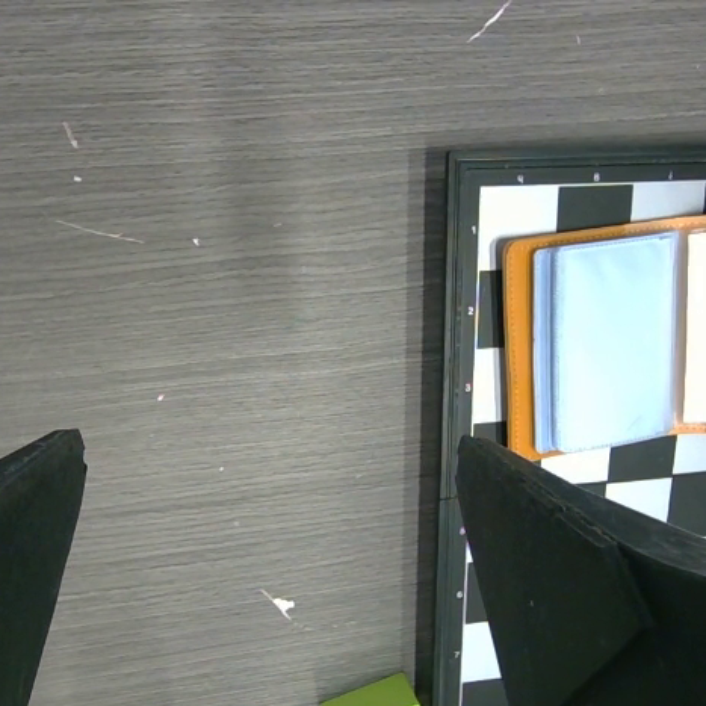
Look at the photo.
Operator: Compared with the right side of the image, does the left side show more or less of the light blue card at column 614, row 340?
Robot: less
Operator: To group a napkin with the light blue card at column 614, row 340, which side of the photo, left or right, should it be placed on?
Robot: right
